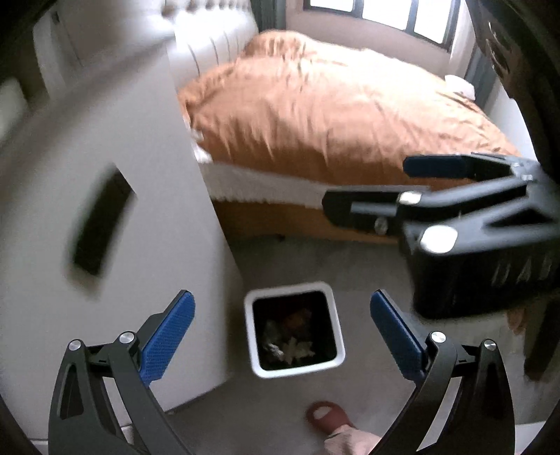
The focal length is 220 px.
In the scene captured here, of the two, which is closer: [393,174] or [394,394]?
[393,174]

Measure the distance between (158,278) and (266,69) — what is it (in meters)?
0.865

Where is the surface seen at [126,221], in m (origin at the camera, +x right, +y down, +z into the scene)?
(-0.121, -0.010, 0.139)

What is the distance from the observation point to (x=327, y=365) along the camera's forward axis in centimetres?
39.9

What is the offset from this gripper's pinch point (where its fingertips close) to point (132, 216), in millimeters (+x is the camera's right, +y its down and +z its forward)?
(-120, -49, 16)

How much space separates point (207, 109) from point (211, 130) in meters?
0.110

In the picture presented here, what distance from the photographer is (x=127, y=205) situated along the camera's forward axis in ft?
0.452

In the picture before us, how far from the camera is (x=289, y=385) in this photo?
603 mm

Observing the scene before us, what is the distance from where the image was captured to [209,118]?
464 mm

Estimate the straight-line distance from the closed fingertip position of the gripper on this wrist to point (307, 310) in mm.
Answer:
571

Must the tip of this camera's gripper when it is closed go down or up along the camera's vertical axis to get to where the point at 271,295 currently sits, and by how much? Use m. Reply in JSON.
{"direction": "down", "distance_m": 0.108}

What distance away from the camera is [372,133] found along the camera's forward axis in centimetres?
47.3

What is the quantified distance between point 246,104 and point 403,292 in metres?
0.883

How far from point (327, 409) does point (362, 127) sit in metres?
0.860

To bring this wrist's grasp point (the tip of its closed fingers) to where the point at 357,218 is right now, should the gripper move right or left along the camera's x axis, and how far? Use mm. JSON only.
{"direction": "right", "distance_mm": 29}

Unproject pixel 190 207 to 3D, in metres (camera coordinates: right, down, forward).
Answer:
(-0.119, -0.035, 0.269)

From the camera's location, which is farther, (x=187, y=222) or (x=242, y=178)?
(x=242, y=178)

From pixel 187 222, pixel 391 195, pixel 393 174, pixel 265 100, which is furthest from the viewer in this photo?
pixel 265 100

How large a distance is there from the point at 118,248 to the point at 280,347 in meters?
0.595

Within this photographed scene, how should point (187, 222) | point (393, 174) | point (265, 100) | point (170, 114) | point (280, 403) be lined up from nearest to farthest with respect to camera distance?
point (170, 114), point (187, 222), point (393, 174), point (265, 100), point (280, 403)

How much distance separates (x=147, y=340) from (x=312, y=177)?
1.467 feet

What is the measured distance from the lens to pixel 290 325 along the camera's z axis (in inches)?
24.99

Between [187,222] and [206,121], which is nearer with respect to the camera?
[187,222]

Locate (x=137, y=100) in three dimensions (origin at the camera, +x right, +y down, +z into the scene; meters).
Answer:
(-0.116, -0.108, 0.122)

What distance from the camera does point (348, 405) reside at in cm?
55.4

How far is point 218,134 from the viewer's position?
1.440 ft

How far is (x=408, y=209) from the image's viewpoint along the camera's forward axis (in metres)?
0.056
